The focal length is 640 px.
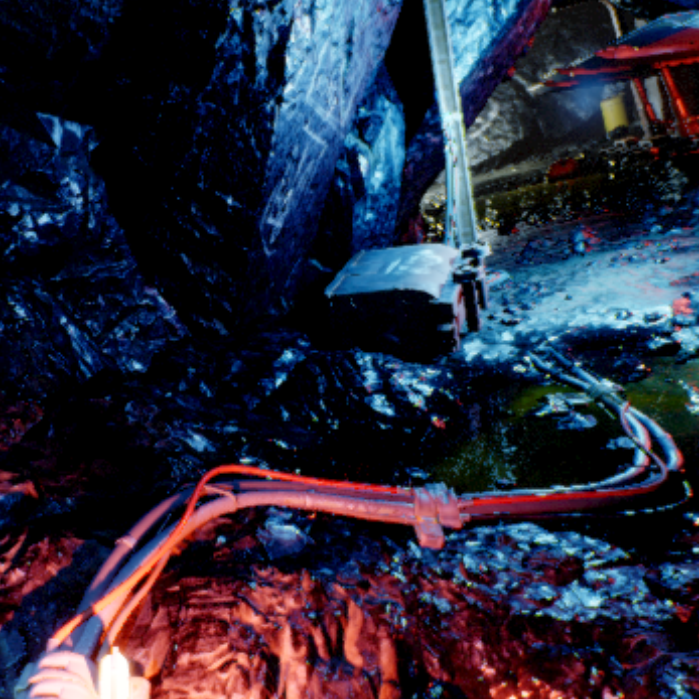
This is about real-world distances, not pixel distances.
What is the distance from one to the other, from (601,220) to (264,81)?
6498 mm

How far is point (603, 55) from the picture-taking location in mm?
11280

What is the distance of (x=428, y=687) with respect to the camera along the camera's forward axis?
94.3 inches

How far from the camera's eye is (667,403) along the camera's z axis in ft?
14.4

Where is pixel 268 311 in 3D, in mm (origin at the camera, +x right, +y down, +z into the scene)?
(-874, -408, 6626)

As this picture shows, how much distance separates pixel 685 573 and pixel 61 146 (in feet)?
13.1

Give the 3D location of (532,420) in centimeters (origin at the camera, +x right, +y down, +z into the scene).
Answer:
(116, 45, 459)

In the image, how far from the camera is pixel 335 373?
511cm

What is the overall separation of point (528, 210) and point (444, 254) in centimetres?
754

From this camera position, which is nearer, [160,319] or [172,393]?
[172,393]

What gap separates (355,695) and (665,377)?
11.1ft

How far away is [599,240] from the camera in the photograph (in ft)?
28.2

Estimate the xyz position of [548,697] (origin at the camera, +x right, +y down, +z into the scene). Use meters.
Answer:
(0.63, 1.15, 2.35)

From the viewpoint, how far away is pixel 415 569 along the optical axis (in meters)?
2.84

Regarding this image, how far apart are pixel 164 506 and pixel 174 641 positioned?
737mm

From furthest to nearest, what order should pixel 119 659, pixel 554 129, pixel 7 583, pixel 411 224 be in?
1. pixel 554 129
2. pixel 411 224
3. pixel 7 583
4. pixel 119 659

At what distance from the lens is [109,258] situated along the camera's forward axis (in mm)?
4649

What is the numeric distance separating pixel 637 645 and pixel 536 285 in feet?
17.0

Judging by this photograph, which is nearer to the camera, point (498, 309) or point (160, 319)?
point (160, 319)

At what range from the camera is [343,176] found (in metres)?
6.89

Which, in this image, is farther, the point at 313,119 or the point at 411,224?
the point at 411,224

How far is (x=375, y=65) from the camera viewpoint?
676 cm

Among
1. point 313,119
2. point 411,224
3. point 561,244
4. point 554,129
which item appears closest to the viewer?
point 313,119
